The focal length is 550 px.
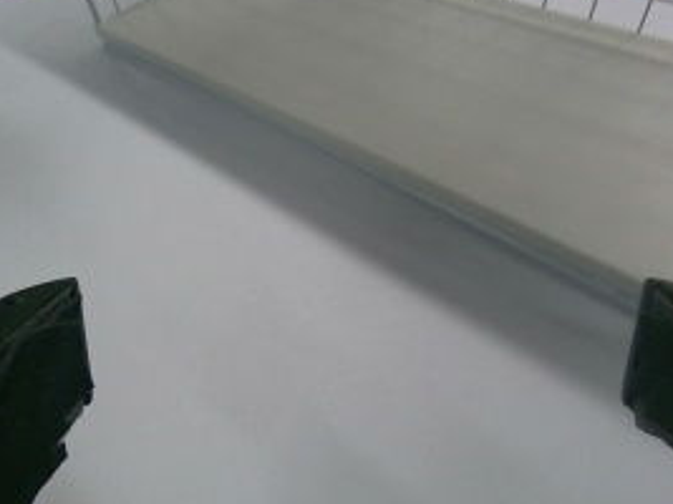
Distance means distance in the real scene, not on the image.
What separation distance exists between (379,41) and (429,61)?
3.5 centimetres

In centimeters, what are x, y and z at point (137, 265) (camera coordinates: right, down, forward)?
(-8.7, 0.6, 23.5)

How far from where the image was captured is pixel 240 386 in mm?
194

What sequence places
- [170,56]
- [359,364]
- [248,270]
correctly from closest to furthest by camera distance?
[359,364] < [248,270] < [170,56]

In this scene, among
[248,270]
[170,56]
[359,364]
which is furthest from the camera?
[170,56]

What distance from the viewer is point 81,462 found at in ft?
0.592

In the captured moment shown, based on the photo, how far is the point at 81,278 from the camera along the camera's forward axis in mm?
233

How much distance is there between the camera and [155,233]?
247mm

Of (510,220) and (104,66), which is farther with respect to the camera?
(104,66)

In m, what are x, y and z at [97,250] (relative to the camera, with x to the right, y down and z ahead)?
(-0.108, -0.001, 0.242)

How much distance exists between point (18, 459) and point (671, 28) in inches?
13.89

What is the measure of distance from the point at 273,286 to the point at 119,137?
0.140 m

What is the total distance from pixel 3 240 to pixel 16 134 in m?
0.085

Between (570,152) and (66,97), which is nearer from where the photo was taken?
(570,152)

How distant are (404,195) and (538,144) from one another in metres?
0.060

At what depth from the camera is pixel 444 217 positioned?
0.237 metres

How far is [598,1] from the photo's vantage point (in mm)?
327

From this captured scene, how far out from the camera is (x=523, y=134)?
0.806 feet

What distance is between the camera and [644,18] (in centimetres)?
29.1

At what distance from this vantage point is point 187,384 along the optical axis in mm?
197

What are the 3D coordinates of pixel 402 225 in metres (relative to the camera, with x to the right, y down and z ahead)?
(0.028, -0.011, 0.237)

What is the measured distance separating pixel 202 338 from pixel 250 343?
0.063ft

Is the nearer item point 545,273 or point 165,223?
point 545,273
